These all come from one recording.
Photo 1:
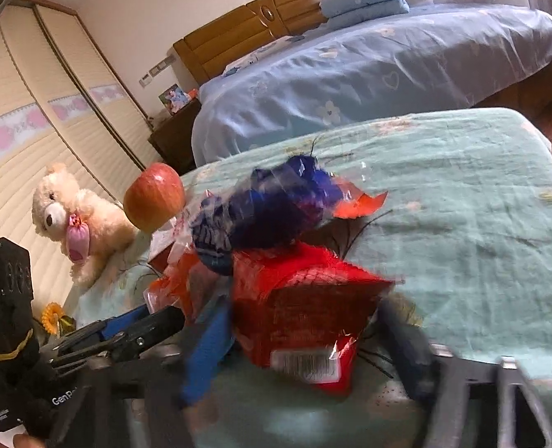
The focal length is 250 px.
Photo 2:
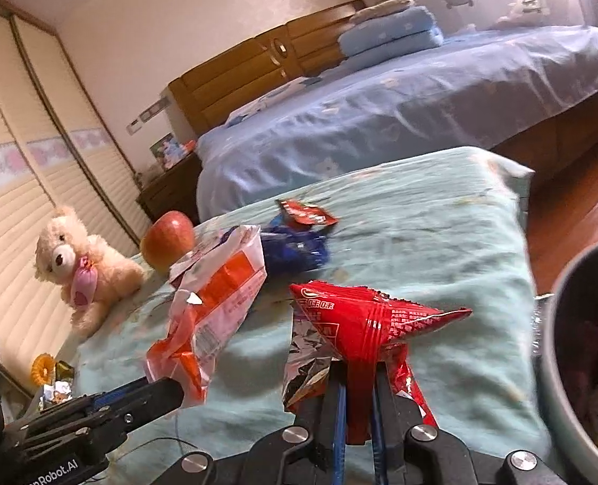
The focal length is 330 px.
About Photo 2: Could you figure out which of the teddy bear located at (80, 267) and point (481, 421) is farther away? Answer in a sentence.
Between the teddy bear located at (80, 267) and point (481, 421), the one lying at greater depth is the teddy bear located at (80, 267).
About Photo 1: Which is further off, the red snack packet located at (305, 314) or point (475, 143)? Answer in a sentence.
Of the red snack packet located at (305, 314) and point (475, 143), the more remote from the camera is point (475, 143).
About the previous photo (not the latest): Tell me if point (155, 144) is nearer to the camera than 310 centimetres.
Yes
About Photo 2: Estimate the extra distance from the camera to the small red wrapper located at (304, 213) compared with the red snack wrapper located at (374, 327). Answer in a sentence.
From the camera, the small red wrapper located at (304, 213) is more distant than the red snack wrapper located at (374, 327) by 21.3 centimetres.
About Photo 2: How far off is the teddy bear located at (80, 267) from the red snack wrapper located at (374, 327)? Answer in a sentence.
The estimated distance from the teddy bear located at (80, 267) to the red snack wrapper located at (374, 327) is 53.4 centimetres.
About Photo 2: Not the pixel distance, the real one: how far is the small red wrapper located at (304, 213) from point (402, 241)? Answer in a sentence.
The distance of the small red wrapper located at (304, 213) from point (402, 241) is about 10.4 centimetres.
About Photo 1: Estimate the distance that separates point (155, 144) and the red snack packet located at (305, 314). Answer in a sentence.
Point (155, 144) and the red snack packet located at (305, 314) sit about 218.4 centimetres from each other.
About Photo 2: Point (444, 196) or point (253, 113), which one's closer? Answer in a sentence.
Looking at point (253, 113) and point (444, 196), what sits nearer the lens is point (444, 196).
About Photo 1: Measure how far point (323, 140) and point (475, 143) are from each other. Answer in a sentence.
The vector from point (323, 140) to point (475, 143) has a length of 15.3 centimetres.
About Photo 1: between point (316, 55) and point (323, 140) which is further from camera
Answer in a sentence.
Depth comparison of point (316, 55) and point (323, 140): the farther is point (316, 55).
